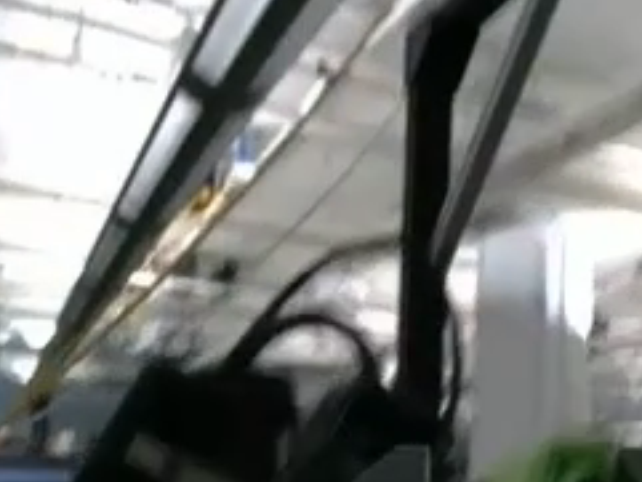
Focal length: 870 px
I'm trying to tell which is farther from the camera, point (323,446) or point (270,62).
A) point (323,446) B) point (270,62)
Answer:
B) point (270,62)
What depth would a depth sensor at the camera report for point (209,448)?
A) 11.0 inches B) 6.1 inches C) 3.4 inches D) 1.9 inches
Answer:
A) 11.0 inches
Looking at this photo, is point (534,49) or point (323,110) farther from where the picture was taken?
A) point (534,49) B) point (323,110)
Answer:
B) point (323,110)
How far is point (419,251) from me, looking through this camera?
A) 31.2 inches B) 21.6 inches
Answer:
A) 31.2 inches
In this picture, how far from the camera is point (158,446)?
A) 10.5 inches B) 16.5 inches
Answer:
A) 10.5 inches
